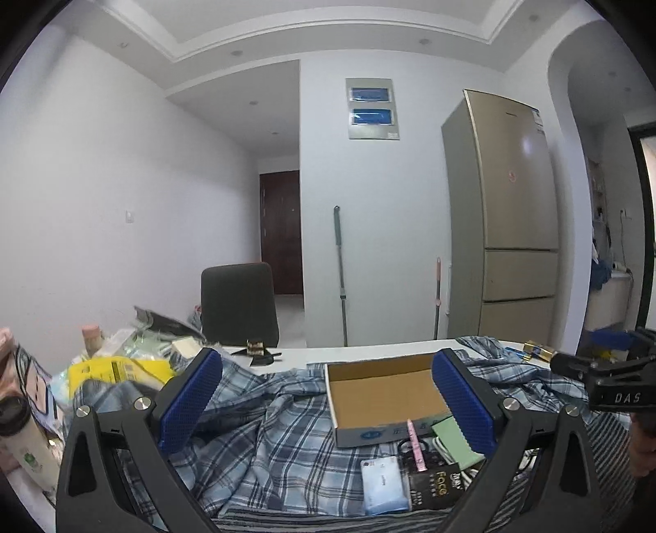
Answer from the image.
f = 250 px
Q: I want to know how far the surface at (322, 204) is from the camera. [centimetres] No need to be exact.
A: 153 cm from the camera.
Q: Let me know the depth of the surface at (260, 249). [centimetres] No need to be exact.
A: Its depth is about 430 cm.
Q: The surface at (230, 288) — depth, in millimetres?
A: 1111 mm or so.
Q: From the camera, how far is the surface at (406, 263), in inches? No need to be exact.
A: Approximately 60 in.
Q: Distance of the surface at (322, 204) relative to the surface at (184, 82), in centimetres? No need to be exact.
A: Estimated: 178 cm.
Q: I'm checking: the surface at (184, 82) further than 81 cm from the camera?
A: yes
